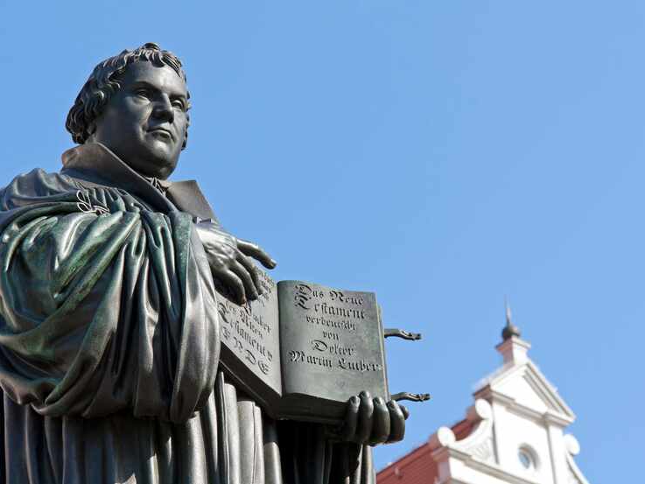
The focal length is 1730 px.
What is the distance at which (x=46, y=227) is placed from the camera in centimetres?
671

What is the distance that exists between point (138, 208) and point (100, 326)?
0.93 meters

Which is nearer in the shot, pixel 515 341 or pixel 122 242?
pixel 122 242

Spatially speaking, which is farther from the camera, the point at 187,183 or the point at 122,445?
the point at 187,183

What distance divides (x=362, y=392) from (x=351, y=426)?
0.15 meters

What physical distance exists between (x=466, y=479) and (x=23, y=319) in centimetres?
2151

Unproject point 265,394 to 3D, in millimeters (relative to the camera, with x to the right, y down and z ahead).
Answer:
(-232, 621, 7045)

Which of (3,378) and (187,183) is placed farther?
(187,183)

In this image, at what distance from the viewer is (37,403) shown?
6.50 m

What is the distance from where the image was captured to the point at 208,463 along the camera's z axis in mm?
6628

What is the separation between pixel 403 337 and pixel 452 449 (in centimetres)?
2002

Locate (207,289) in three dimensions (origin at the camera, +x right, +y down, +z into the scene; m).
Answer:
(-0.44, 0.18, 6.68)

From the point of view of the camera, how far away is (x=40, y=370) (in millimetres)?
6468

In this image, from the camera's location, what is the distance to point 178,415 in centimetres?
645

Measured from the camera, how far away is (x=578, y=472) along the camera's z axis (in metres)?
29.8

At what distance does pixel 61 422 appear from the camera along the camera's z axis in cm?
654

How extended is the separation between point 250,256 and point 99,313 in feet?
3.41

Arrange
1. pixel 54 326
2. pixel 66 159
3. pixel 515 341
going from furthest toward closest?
pixel 515 341 → pixel 66 159 → pixel 54 326

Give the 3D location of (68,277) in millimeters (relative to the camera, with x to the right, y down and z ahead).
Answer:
(-956, 135, 6507)

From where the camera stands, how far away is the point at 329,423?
23.6 ft

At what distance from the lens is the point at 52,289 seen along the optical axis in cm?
646

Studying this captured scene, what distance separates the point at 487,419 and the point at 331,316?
852 inches

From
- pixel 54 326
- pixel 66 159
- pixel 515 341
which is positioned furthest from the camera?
pixel 515 341
